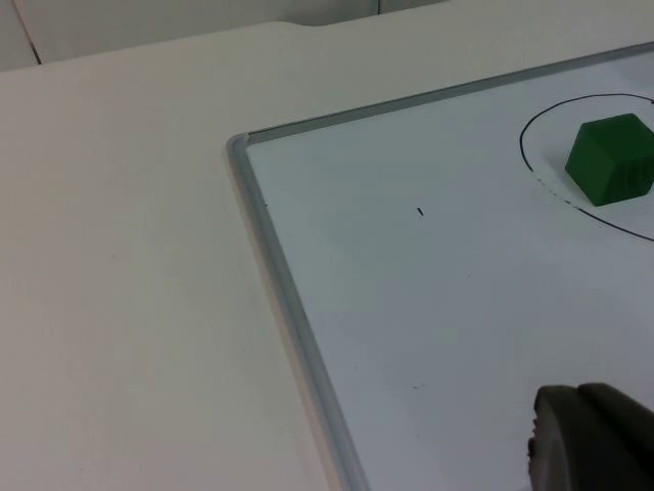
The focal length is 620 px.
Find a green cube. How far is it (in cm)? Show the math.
Position in the image: (613, 159)
Edges: (602, 118), (620, 200)
Apparent span = √((620 - 602)² + (200 - 118)²) = 84 px
Physical span ≈ 6.8 cm
Distance = focal length · physical span / apparent span = 620 · 6.8 / 84 = 50.2 cm
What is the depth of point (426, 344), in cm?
43.7
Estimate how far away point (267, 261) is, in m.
0.492
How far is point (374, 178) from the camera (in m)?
0.550
